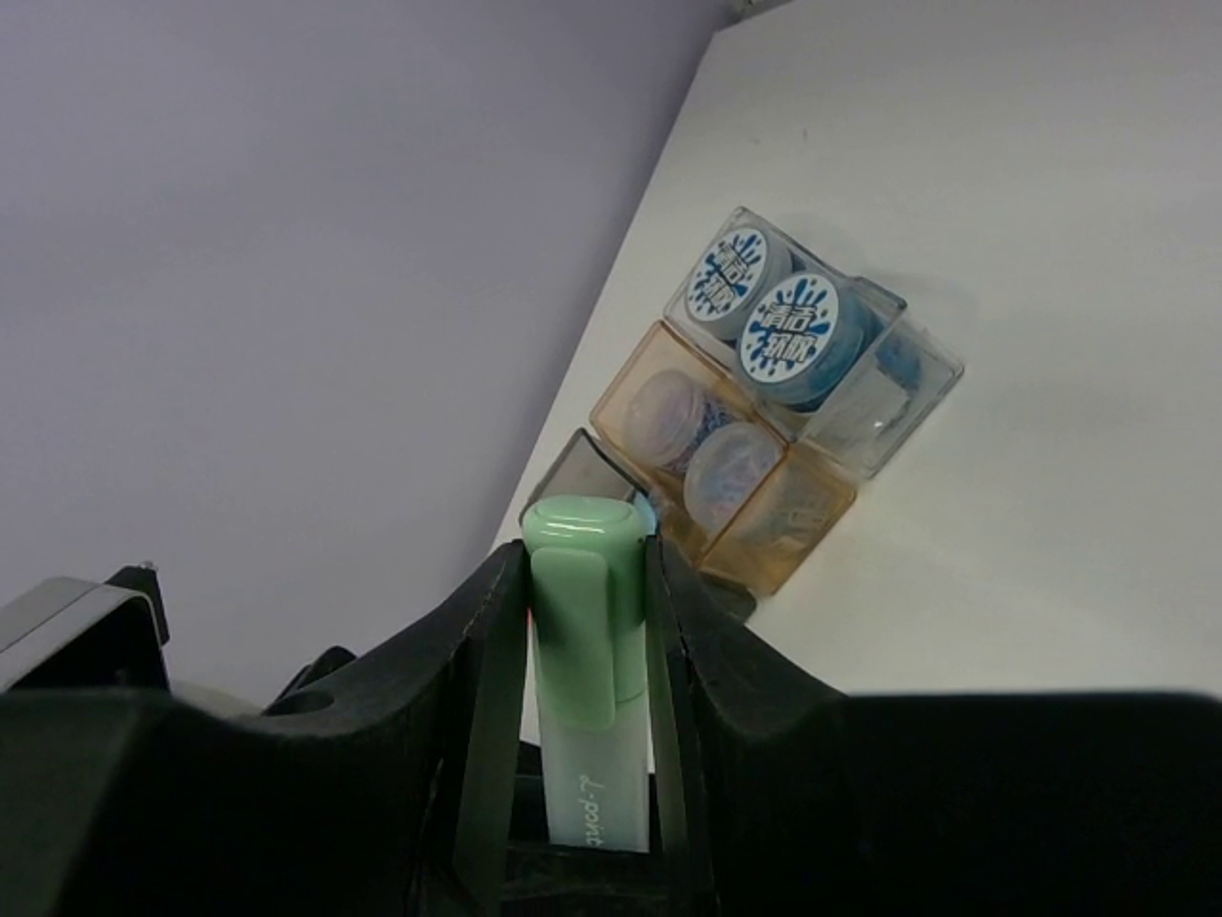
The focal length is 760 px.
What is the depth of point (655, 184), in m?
0.663
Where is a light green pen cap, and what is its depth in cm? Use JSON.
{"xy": [583, 539], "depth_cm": 13.7}
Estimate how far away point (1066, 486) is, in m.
0.307
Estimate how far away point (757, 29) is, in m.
0.626
